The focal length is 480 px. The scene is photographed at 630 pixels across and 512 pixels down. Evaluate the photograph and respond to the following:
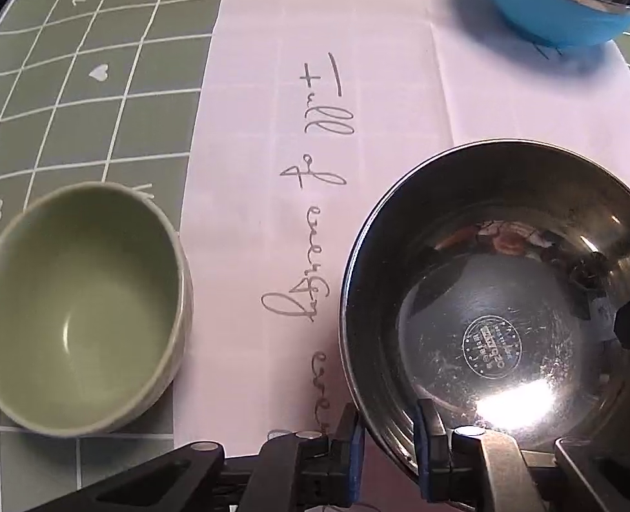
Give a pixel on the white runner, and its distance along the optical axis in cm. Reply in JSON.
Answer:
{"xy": [366, 81], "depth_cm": 27.2}

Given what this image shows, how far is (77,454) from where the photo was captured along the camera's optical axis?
0.619ft

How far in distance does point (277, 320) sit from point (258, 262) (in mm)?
29

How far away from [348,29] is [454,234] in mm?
187

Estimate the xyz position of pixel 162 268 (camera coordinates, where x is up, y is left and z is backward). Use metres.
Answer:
(-0.004, 0.062, -0.190)

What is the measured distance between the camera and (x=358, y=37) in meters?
0.287

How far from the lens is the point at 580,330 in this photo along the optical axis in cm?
16.4

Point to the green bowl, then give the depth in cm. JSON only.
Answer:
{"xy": [79, 307], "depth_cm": 21.5}

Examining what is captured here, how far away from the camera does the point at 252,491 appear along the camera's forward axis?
3.02 inches

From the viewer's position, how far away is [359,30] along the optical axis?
29.0 centimetres

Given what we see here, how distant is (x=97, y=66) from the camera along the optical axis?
0.920 feet

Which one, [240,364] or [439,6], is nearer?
[240,364]

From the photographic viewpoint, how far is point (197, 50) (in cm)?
28.3

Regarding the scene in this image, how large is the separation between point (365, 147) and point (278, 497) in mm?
206

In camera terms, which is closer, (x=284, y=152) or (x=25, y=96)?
(x=284, y=152)

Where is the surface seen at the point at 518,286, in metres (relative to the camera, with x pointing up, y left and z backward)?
(-0.011, -0.077, -0.172)

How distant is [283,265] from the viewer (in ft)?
0.736

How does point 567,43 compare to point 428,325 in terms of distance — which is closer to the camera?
point 428,325

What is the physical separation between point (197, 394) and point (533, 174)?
0.164 m
